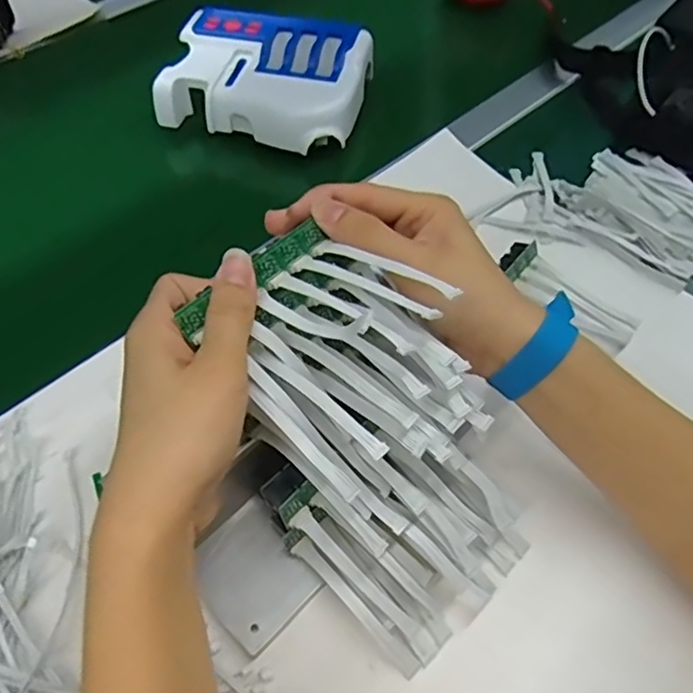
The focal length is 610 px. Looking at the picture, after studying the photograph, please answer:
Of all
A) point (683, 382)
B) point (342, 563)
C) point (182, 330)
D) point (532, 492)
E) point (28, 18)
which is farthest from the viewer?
point (28, 18)

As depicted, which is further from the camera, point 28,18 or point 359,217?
point 28,18

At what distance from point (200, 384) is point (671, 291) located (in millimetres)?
391

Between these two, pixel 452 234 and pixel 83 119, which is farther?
pixel 83 119

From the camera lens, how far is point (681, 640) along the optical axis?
0.351 m

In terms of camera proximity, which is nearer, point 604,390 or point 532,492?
point 604,390

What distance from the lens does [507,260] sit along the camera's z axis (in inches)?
19.46

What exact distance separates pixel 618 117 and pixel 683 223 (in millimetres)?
159

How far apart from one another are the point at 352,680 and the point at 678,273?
39.1 cm

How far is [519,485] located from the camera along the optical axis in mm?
390

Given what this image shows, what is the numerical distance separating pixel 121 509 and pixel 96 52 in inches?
28.17

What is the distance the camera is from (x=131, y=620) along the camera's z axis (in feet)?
0.732

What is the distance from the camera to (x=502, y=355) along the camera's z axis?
0.327 meters

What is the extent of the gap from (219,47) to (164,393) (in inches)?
18.26

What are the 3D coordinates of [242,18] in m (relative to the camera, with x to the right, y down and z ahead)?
(-0.102, -0.323, 0.603)

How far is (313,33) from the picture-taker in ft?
1.973

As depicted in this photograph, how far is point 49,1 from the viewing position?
751 millimetres

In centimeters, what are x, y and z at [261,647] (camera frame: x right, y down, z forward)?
(-4.5, 15.9, 32.2)

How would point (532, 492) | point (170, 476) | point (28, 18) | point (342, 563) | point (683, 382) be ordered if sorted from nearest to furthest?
1. point (170, 476)
2. point (342, 563)
3. point (532, 492)
4. point (683, 382)
5. point (28, 18)

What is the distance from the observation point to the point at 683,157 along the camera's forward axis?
55.5 centimetres

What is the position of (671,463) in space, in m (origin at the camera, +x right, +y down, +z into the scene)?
(0.163, 0.059, 0.307)

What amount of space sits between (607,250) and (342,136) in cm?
25.4

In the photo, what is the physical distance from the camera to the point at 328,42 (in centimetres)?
59.8
